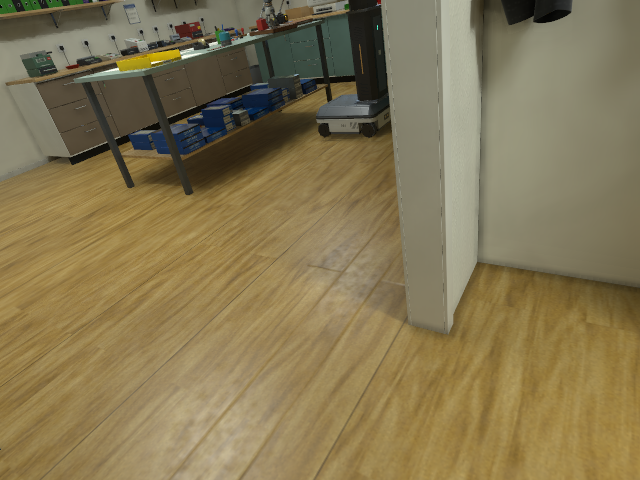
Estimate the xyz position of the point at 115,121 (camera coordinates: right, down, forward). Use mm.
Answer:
(-2265, -1312, 4590)

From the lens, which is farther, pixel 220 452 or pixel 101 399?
pixel 101 399

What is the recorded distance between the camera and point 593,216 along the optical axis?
1415mm

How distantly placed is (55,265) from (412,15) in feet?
7.731

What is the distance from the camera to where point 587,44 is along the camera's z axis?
1186mm

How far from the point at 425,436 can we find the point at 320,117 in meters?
2.898

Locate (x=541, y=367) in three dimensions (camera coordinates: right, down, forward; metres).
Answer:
(0.668, 0.385, 1.250)

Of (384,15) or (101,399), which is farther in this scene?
(101,399)

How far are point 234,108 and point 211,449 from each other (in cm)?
323.1

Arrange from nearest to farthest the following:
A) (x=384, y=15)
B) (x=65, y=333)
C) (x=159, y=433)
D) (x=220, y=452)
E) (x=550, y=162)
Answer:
(x=384, y=15) < (x=220, y=452) < (x=159, y=433) < (x=550, y=162) < (x=65, y=333)

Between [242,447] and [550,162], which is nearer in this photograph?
[242,447]

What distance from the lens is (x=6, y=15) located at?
12.659ft

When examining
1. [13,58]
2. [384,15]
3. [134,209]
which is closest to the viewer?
[384,15]

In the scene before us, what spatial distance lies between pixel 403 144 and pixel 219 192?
203.3 cm

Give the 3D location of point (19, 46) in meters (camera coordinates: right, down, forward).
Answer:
(-3.073, -1.979, 4.238)

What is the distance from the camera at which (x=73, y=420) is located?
138.5 cm

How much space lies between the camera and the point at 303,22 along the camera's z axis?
153.56 inches

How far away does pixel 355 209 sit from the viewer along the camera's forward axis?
2.355 meters

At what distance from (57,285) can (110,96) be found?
3062 mm

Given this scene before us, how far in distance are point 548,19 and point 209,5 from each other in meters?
6.206

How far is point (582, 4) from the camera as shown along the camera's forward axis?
1.147 metres

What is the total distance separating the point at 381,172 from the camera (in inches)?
108.30

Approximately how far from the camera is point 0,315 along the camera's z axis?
6.670 feet
